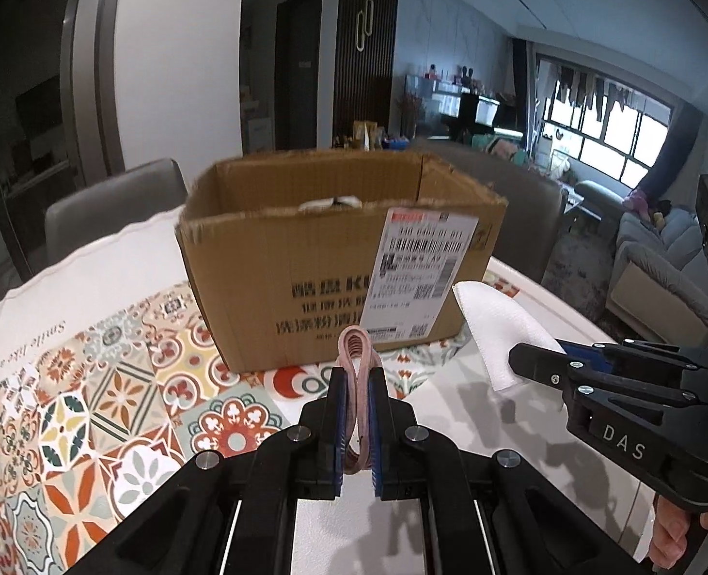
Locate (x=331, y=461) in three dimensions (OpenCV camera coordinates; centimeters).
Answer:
(-0.6, 4.4, 6.7)

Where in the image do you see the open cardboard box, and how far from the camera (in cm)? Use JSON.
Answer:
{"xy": [273, 261], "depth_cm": 17.6}

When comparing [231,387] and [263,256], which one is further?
[231,387]

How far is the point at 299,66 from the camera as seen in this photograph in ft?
7.699

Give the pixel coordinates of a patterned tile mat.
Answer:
(93, 398)

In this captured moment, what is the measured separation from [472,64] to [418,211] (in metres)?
4.014

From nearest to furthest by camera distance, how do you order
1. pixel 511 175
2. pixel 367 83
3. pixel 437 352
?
pixel 437 352 < pixel 511 175 < pixel 367 83

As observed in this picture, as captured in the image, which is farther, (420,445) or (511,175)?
(511,175)

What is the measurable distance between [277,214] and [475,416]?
212 millimetres

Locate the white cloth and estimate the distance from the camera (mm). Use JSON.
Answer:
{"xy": [496, 324], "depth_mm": 160}

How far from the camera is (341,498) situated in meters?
0.164

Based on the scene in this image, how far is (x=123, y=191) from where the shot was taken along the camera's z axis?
0.462 m

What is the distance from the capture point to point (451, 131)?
10.181 ft

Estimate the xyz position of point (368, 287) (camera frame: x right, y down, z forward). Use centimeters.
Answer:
(1.0, 0.0, 20.9)

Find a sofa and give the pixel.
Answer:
(660, 261)

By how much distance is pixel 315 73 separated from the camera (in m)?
2.210

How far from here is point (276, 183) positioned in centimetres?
27.8

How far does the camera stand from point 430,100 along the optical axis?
263.9 centimetres

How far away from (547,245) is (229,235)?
0.454 metres

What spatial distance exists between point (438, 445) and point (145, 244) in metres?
0.523

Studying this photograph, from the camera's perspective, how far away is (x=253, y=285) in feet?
0.597
